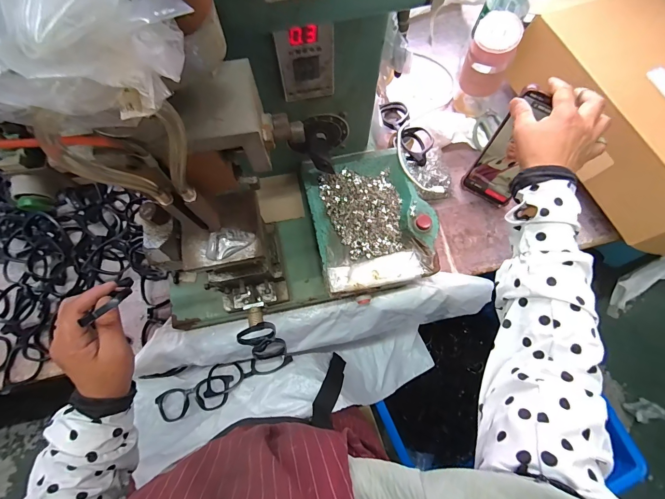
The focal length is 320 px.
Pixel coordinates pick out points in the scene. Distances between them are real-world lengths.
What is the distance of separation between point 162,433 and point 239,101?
54.7cm

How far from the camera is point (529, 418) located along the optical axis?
0.832ft

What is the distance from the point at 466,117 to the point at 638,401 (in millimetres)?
1241

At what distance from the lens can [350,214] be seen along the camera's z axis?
448 millimetres

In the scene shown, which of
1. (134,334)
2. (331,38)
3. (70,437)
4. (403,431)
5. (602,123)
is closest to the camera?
(331,38)

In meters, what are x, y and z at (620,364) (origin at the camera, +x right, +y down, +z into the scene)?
(1.075, 0.430, 1.213)

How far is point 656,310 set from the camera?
124.9 cm

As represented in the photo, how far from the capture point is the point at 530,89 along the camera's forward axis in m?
0.401

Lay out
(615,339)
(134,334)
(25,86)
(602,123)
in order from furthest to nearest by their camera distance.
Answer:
(615,339) → (134,334) → (602,123) → (25,86)

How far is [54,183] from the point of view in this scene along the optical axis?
0.202 meters

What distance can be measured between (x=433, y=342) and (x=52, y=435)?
2.962 ft

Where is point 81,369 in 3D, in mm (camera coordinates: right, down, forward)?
(-234, 112, 303)

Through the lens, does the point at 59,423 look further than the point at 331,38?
Yes

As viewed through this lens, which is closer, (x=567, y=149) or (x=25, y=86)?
(x=25, y=86)

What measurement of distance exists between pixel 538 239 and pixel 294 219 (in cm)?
30.1

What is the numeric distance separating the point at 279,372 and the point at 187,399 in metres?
0.155

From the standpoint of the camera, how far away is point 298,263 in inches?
18.03

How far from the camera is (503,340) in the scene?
1.084 feet

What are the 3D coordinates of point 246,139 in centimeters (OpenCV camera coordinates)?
(-4.9, -6.3, 18.8)

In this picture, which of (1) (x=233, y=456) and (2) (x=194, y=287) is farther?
(2) (x=194, y=287)

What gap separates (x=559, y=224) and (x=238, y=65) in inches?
12.93

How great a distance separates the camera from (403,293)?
1.567 feet

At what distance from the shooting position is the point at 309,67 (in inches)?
12.06
